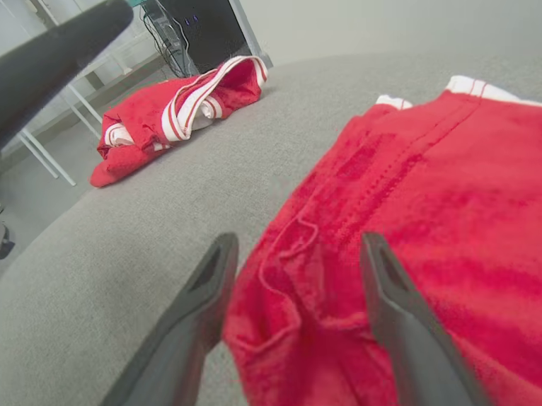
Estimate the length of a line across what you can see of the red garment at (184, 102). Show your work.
Physical size ≈ 22.5 cm
Edge pixels: (99, 152), (259, 59)
Size in pixels = √((259 − 99)² + (152 − 59)²) = 185 px
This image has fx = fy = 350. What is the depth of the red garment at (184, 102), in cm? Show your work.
Distance = focal length × physical size ÷ size in pixels = 350 × 22.5 ÷ 185 = 42.6 cm
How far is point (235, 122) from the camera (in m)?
0.370
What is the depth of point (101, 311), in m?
0.233
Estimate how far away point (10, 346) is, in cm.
26.8
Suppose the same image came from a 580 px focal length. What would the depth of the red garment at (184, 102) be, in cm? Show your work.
Distance = focal length × physical size ÷ size in pixels = 580 × 22.5 ÷ 185 = 70.5 cm
